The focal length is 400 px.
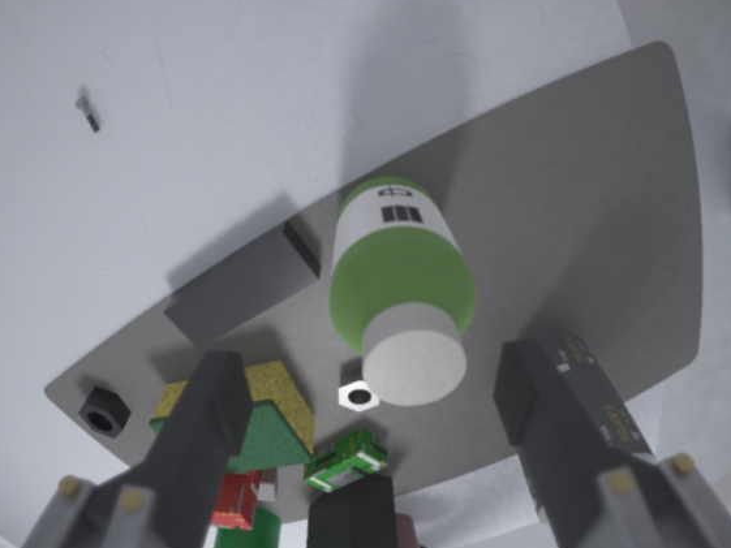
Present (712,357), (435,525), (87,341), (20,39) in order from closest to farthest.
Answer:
(20,39), (87,341), (435,525), (712,357)

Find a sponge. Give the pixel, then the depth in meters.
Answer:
(270, 424), 0.221 meters

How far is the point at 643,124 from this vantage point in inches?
6.77

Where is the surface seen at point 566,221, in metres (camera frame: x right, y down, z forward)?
(0.113, -0.030, 0.202)

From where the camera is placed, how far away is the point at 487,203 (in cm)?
19.7

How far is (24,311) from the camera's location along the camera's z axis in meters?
0.23

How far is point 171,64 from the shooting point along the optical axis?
15.8 cm

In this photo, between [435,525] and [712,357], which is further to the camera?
[712,357]

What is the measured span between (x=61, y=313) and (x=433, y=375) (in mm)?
269

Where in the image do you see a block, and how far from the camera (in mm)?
(244,285), 200 mm

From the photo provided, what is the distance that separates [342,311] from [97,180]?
168 mm

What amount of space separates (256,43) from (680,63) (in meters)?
1.48

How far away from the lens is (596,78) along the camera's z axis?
16.2 cm

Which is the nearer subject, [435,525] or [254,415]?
[254,415]

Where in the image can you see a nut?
[356,396]

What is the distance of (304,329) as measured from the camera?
23.5 centimetres

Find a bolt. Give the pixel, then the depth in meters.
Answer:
(87, 113), 0.160 meters

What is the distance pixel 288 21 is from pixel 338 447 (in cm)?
28.1

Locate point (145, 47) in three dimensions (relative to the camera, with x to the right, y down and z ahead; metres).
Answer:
(-0.109, -0.113, 0.152)

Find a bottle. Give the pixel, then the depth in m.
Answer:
(400,292), 0.117 m

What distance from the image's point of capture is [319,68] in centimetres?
16.4

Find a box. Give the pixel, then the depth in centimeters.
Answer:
[345, 461], 26.7 centimeters

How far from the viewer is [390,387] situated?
0.11 metres
